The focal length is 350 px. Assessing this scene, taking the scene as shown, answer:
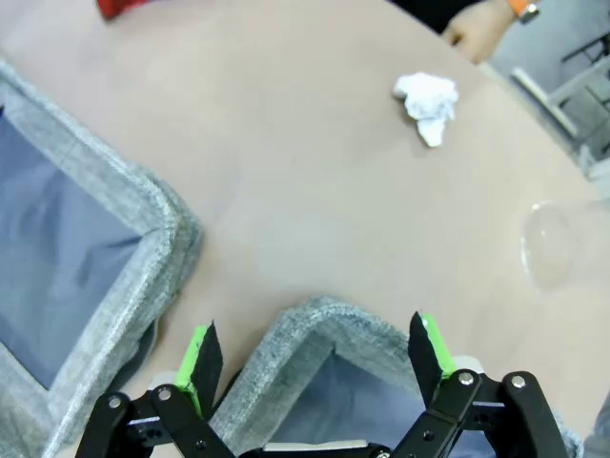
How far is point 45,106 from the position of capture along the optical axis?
0.166 metres

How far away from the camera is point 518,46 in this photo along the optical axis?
1298 millimetres

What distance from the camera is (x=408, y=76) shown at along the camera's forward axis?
284mm

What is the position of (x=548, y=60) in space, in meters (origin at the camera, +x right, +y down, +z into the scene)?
(1.206, -0.868, 1.248)

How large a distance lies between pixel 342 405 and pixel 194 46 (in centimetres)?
31.2

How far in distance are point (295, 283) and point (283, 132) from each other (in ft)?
0.378

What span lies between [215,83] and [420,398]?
29.8 cm

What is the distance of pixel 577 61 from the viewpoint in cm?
113.4

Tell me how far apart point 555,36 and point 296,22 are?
1.612 m

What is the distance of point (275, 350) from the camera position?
0.587 ft

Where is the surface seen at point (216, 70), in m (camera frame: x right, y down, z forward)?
(-0.071, -0.138, 0.260)

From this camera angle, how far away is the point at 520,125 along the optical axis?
0.299m

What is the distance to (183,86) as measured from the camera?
255 millimetres

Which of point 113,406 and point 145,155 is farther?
point 145,155

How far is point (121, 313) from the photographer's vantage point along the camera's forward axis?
6.19 inches

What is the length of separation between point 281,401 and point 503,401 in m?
0.175

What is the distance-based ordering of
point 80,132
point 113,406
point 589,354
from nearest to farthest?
point 113,406 < point 80,132 < point 589,354

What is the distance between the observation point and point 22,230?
0.715 feet

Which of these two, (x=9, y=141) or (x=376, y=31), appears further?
(x=376, y=31)

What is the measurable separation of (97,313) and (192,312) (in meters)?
0.072

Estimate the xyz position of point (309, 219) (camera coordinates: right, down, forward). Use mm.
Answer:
(4, -13, 256)

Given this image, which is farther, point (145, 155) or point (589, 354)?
point (589, 354)

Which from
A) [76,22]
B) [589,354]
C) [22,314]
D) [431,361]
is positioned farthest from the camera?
[589,354]
